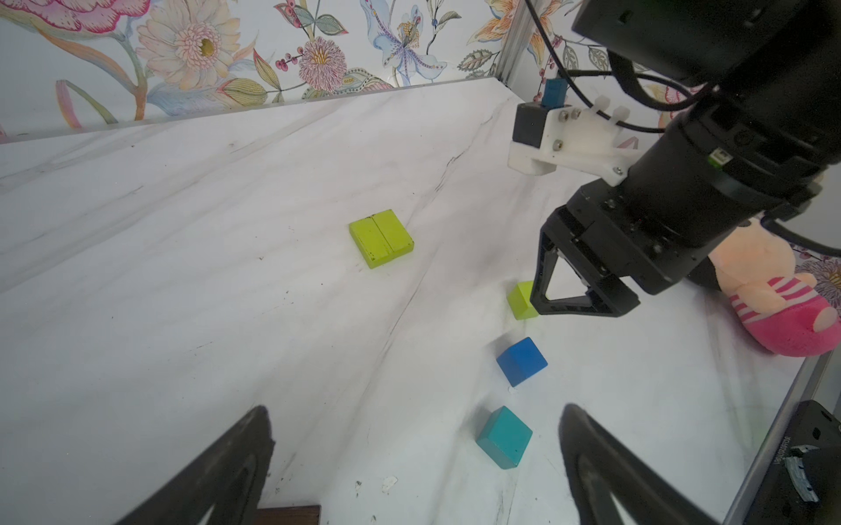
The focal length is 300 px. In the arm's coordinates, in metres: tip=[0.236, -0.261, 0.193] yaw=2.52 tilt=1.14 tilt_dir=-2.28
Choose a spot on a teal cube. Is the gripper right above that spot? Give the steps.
Teal cube: pixel (506, 434)
Going straight down, the gripper lands at: (373, 474)
Offset right in the image ≈ 0.104 m
Offset up in the image ≈ 0.023 m
Image right, in the arm's axes = (cos(yaw), sin(yaw)) = (cos(2.52), sin(2.52)) = (-0.813, 0.582)
Image up, in the arm's axes = (-sin(yaw), cos(yaw)) = (-0.582, -0.813)
Move = offset right · image right + offset up · image up = 0.104 · (-0.813, 0.582) + 0.023 · (-0.582, -0.813) = (-0.098, 0.042) m
New position = tip + move = (0.236, -0.261) + (-0.098, 0.042) = (0.138, -0.219) m
Distance to move = √((-0.098)² + 0.042²) = 0.107 m
Lined up (within 0.02 m)? 0.107 ≥ 0.02, so no
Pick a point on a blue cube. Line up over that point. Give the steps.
Blue cube: pixel (521, 362)
Going straight down, the gripper lands at: (373, 474)
Offset right in the image ≈ 0.131 m
Offset up in the image ≈ 0.080 m
Image right, in the arm's axes = (cos(yaw), sin(yaw)) = (cos(2.52), sin(2.52)) = (-0.813, 0.582)
Image up, in the arm's axes = (-sin(yaw), cos(yaw)) = (-0.582, -0.813)
Move = offset right · image right + offset up · image up = 0.131 · (-0.813, 0.582) + 0.080 · (-0.582, -0.813) = (-0.153, 0.011) m
New position = tip + move = (0.236, -0.261) + (-0.153, 0.011) = (0.083, -0.250) m
Distance to move = √((-0.153)² + 0.011²) = 0.153 m
Already lined up (within 0.02 m)? 0.153 ≥ 0.02, so no
